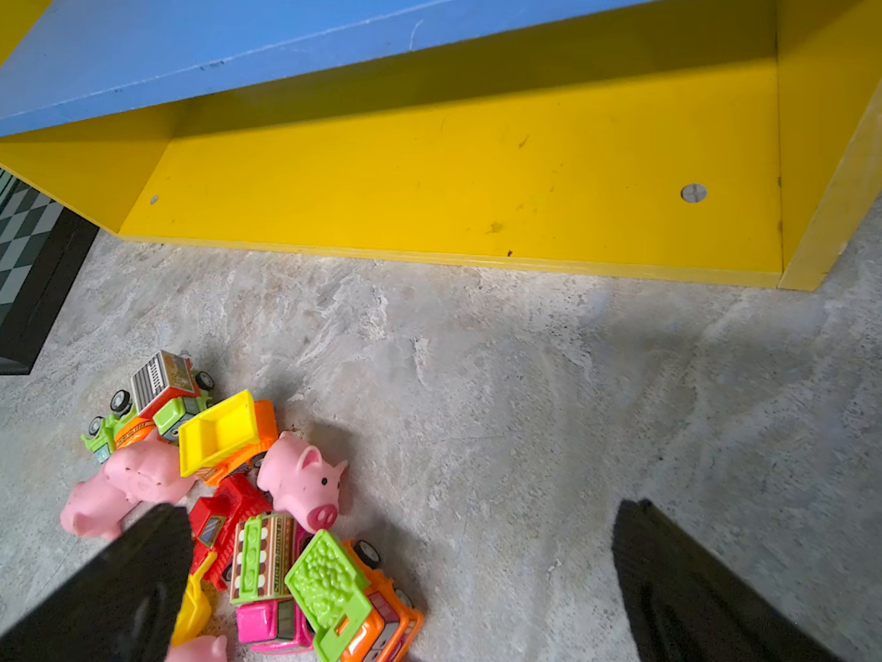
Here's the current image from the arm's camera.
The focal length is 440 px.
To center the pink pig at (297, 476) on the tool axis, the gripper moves 4.4 centimeters to the left and 7.8 centimeters down.
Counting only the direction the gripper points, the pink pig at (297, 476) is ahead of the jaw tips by 7.7 centimeters.
